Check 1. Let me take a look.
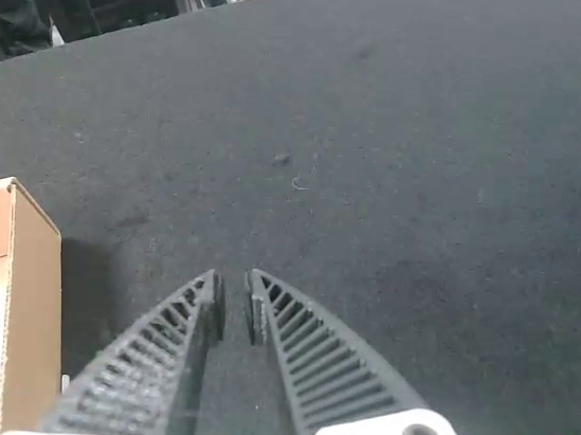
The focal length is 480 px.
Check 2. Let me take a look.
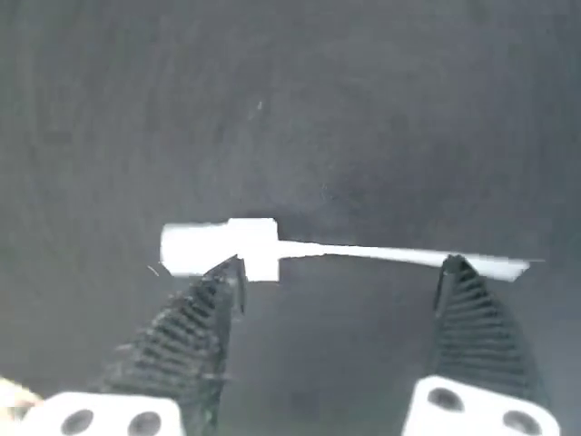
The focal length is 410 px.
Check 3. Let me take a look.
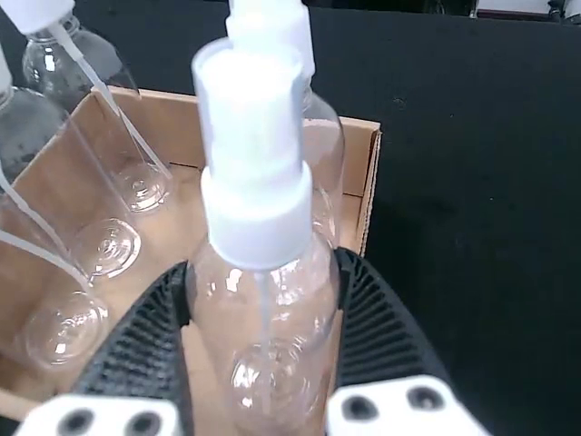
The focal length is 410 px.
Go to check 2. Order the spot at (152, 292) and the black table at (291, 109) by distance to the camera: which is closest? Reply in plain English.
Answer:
That's the black table at (291, 109).
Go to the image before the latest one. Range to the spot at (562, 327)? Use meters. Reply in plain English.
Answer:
Its depth is about 0.197 metres.
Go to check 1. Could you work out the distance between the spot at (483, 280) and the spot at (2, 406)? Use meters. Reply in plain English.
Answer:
Roughly 0.207 metres.
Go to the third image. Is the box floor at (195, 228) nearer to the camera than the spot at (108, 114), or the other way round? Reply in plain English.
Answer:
The spot at (108, 114) is in front.
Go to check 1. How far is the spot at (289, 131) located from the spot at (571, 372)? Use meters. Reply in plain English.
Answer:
Roughly 0.193 metres.
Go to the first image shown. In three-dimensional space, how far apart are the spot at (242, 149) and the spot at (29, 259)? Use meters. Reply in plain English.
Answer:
0.135 metres or so.
